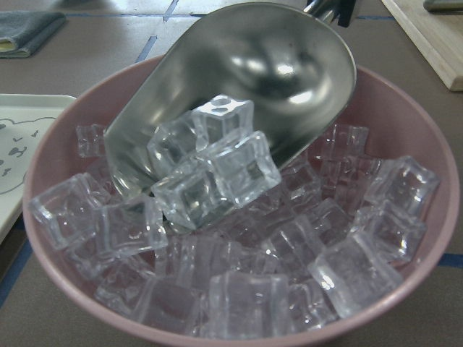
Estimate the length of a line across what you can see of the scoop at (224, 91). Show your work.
Actual size ≈ 13.1 cm
Edges: (120, 112), (355, 67)
Apparent size = sqrt((355 - 120)^2 + (112 - 67)^2) = 239 px
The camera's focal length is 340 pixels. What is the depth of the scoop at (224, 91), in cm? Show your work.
Distance = focal length * actual size / apparent size = 340 * 13.1 / 239 = 18.6 cm
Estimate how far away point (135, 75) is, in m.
0.222
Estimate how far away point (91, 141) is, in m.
0.197
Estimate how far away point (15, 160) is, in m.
0.304
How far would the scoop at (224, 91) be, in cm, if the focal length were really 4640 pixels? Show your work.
Distance = focal length * actual size / apparent size = 4640 * 13.1 / 239 = 254.3 cm
